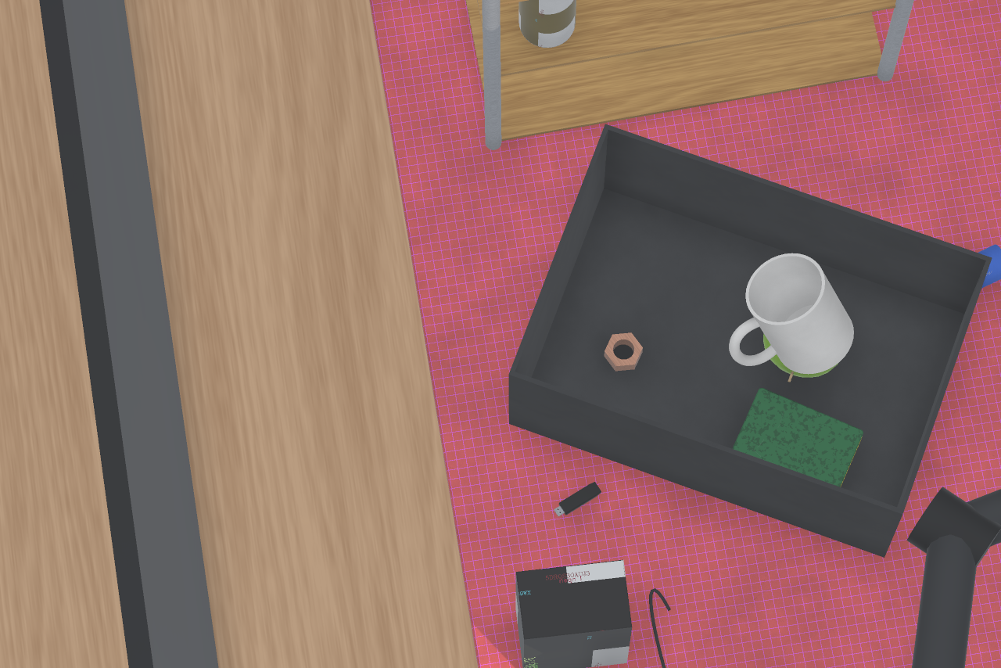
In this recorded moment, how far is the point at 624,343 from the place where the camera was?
3486 millimetres

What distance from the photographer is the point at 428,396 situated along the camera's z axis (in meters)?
4.14

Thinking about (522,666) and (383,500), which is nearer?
(522,666)

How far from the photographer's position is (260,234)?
420.2 cm

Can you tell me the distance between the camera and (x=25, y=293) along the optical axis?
418.2 centimetres

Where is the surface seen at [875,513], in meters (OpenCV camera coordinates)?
(0.342, 0.164, 3.297)

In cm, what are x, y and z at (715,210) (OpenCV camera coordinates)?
(20.7, -11.9, 347.8)

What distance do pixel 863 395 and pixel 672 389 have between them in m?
0.18

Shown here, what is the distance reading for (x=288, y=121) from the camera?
4.24m

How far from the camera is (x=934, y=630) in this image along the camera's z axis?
3116 millimetres

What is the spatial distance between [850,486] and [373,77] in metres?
1.04

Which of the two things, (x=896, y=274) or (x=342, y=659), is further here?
(x=342, y=659)

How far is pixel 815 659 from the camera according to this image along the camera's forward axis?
11.159 feet

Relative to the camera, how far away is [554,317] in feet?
11.47

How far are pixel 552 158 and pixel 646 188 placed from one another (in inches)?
4.39

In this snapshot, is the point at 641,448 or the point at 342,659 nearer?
the point at 641,448

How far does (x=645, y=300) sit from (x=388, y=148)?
80.1 cm
